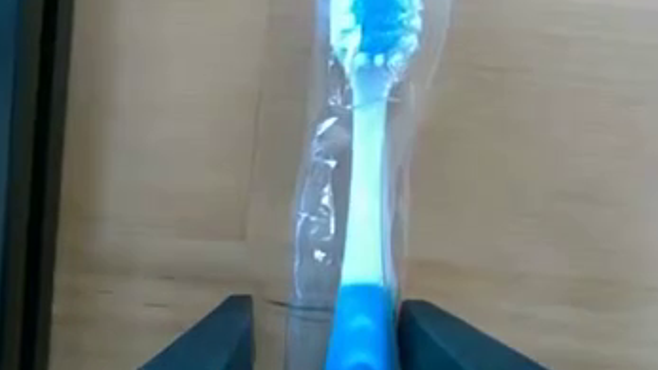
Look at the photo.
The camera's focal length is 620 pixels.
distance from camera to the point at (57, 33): 9 centimeters
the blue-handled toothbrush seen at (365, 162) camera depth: 10 centimeters
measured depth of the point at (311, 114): 10 centimeters
